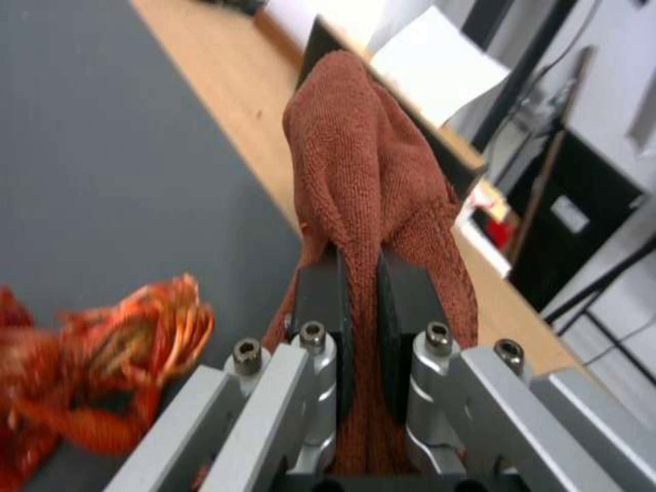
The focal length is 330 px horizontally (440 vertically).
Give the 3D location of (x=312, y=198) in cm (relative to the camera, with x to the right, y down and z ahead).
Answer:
(-0.6, -1.4, 13.0)

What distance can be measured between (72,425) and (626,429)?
156 mm

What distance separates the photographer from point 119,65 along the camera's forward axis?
279mm

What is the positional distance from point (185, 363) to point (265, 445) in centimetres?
10.4

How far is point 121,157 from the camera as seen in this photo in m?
0.221

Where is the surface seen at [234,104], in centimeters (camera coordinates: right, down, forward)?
(-9.6, -10.9, 33.9)

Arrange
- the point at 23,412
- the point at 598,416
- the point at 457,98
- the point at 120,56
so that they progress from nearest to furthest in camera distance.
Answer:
the point at 598,416 → the point at 23,412 → the point at 120,56 → the point at 457,98

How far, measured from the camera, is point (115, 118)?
0.783 ft

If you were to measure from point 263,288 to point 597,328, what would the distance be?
2.897 metres

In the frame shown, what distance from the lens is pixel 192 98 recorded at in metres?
0.304

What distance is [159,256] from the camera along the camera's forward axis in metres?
0.191

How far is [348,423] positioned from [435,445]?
0.027 m

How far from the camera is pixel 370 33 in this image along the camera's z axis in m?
0.483

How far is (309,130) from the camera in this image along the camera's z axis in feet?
0.460

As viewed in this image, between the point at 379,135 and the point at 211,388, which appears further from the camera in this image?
the point at 379,135

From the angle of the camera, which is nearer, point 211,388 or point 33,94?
point 211,388

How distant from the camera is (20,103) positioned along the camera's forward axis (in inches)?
8.14

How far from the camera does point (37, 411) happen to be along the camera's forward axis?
112 millimetres

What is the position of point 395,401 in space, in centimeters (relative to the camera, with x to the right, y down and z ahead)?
(1.9, 3.3, 9.5)

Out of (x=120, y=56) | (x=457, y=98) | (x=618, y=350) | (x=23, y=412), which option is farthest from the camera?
(x=618, y=350)

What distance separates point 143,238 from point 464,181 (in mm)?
285

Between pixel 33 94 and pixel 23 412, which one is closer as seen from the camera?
pixel 23 412

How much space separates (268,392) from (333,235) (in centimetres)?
6.0
